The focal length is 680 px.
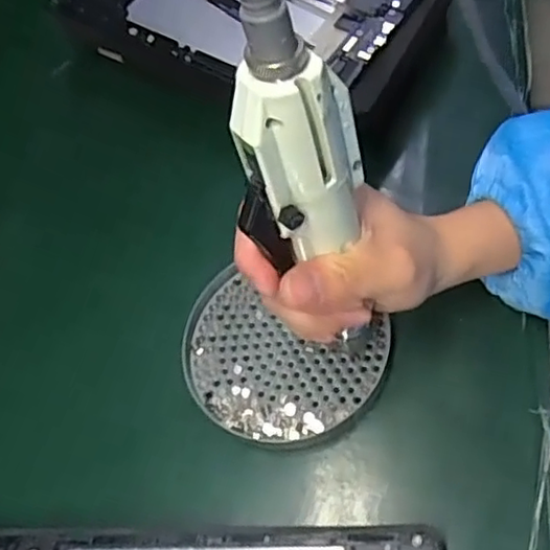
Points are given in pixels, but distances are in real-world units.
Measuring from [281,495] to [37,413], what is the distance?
151 mm

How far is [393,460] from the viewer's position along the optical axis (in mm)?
371

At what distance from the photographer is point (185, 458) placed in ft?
1.32

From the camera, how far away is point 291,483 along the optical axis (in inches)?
14.97

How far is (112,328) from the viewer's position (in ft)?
1.46

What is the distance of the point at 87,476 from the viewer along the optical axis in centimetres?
40.9

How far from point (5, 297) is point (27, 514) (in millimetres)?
140

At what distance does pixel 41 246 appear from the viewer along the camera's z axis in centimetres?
48.8

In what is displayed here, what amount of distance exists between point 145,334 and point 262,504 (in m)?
0.13

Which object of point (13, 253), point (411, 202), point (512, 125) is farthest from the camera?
point (13, 253)

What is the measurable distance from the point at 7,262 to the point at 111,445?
0.492ft

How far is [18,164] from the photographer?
50.6 centimetres

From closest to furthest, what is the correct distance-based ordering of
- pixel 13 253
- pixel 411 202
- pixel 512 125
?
pixel 512 125, pixel 411 202, pixel 13 253

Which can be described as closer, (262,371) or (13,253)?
(262,371)

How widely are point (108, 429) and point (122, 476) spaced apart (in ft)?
0.09

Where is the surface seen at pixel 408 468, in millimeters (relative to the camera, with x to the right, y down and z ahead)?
(73, 103, 368)

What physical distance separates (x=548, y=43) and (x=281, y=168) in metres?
1.32

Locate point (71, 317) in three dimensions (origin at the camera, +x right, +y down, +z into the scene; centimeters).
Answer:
(-12.0, 2.3, 45.7)

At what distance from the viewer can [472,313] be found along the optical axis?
0.39m

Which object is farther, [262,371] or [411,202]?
[411,202]

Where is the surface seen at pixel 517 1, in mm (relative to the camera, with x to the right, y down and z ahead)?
(193, -221, 501)

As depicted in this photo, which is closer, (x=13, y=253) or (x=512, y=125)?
(x=512, y=125)

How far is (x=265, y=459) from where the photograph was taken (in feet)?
1.28
